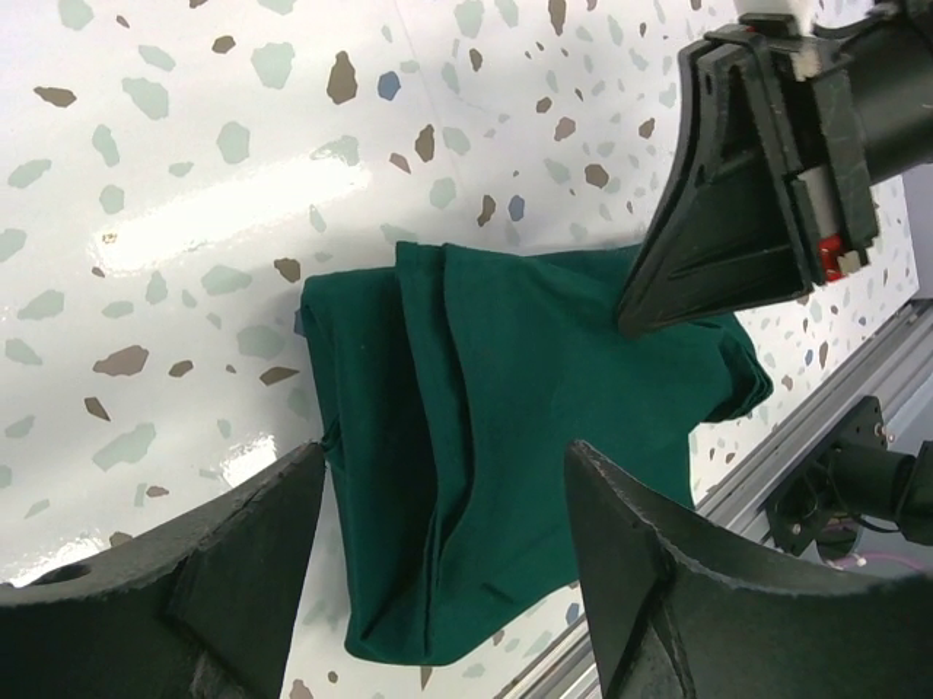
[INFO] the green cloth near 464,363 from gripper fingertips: 10.8 centimetres
